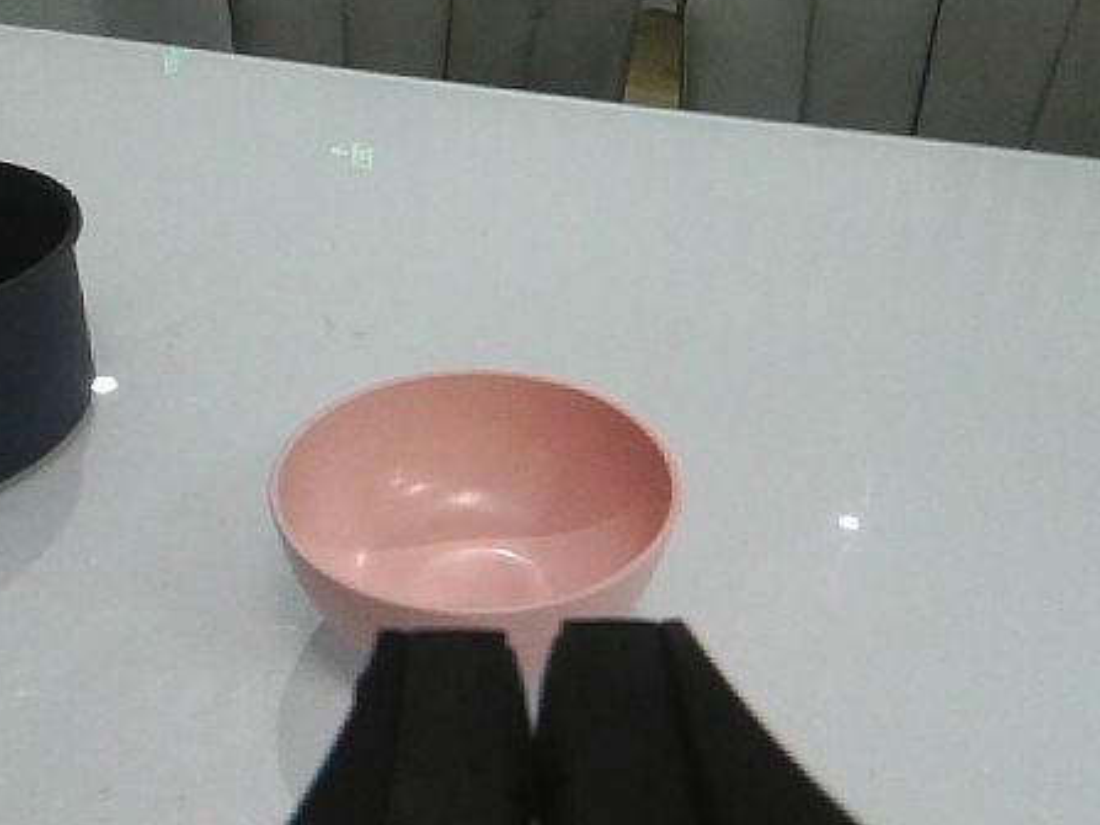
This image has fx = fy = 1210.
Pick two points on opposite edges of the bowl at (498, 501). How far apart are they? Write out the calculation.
Real span ≈ 13.2 cm
Edges: (271, 482), (662, 544)
Span in the image = sqrt((662 - 271)^2 + (544 - 482)^2) = 396 px
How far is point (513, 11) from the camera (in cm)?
135.4
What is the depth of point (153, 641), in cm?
41.2
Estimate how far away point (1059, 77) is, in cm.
116.9
